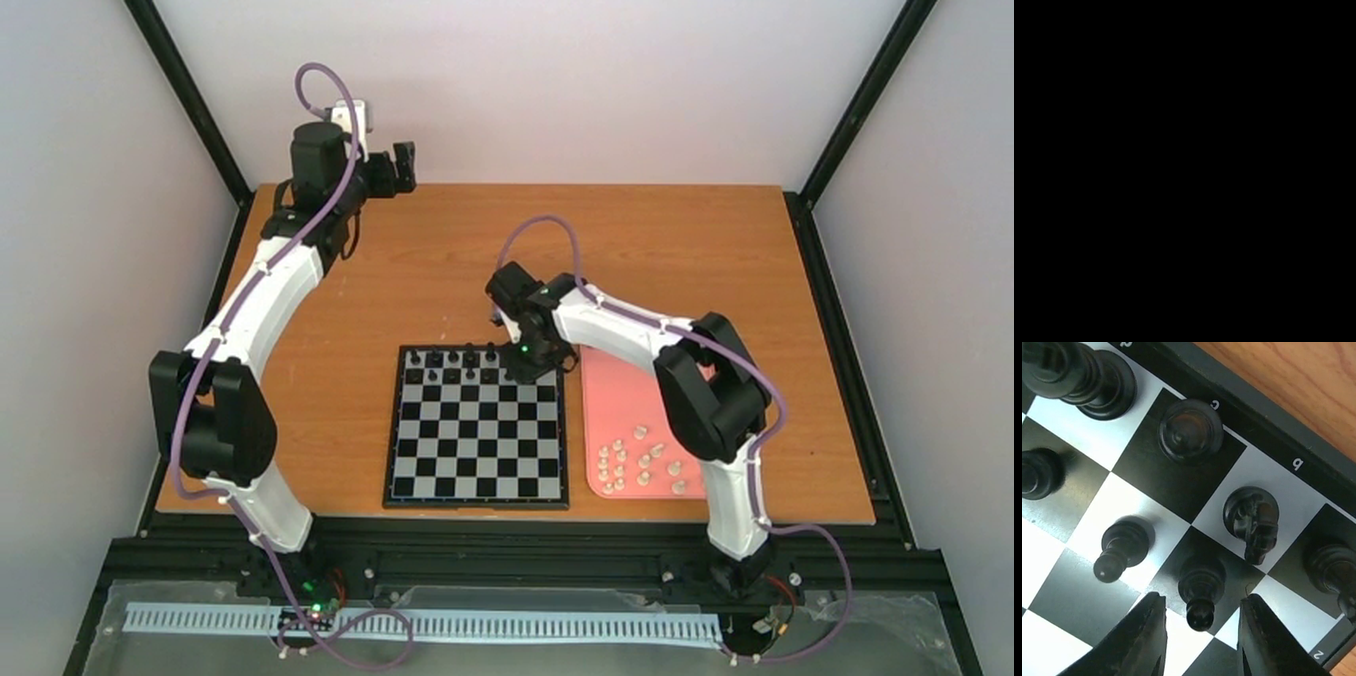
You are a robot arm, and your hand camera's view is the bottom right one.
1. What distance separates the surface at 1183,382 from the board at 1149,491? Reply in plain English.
They're about 3.5 cm apart.
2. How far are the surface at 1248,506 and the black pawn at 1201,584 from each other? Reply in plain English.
That's roughly 3.1 cm.
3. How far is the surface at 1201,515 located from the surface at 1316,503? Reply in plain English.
Looks like 3.8 cm.
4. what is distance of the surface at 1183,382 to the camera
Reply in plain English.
It's about 9.2 cm away.
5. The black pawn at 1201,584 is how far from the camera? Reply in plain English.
About 10.0 cm.
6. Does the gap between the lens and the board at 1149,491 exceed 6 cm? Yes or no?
Yes.
